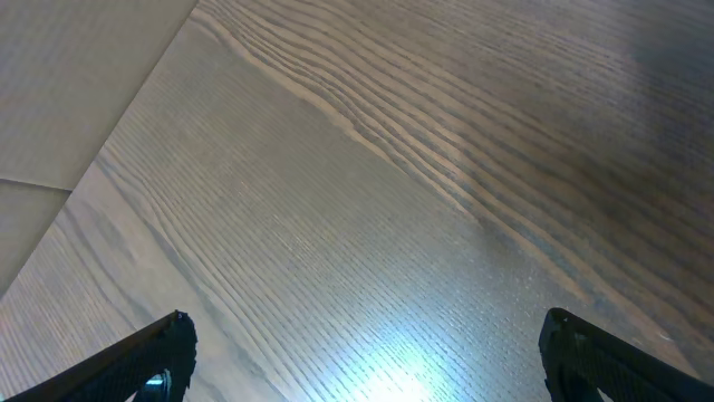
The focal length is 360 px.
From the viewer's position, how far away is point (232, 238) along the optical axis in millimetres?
314

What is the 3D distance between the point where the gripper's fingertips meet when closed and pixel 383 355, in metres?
0.17

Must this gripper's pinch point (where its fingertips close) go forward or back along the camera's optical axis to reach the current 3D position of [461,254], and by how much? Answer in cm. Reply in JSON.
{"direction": "forward", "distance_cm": 14.7}

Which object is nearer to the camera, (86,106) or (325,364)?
(325,364)

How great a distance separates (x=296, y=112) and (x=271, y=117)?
0.99 inches

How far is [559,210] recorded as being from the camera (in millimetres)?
224

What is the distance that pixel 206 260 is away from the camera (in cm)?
32.1

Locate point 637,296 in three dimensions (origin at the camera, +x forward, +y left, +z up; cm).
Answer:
(20.3, -15.7, -5.3)

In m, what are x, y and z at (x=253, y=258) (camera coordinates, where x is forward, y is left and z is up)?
(0.303, 0.089, -0.047)

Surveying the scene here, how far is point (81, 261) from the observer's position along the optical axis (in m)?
0.38

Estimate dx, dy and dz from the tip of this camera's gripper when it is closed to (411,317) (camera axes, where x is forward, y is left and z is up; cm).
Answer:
(15.2, -3.6, -4.5)

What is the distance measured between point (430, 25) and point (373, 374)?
0.858 ft

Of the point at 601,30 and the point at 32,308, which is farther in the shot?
the point at 32,308

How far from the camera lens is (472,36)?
265 mm

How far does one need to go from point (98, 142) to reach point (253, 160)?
215mm

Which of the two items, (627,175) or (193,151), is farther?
(193,151)

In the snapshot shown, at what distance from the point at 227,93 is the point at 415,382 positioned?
11.71 inches

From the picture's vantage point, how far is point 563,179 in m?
0.23

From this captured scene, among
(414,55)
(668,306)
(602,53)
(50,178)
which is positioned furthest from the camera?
(50,178)

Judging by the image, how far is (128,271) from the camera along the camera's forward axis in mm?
355

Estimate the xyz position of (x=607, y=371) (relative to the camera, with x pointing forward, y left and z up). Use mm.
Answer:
(67, -46, -32)

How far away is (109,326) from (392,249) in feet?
0.98

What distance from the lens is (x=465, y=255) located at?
241 mm

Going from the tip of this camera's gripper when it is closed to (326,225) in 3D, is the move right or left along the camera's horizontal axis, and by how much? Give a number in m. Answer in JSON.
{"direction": "left", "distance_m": 0.025}

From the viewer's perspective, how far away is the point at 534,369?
21.5 centimetres

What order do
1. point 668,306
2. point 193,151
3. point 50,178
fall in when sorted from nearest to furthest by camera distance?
point 668,306 < point 193,151 < point 50,178

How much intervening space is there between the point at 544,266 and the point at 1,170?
1.618 ft
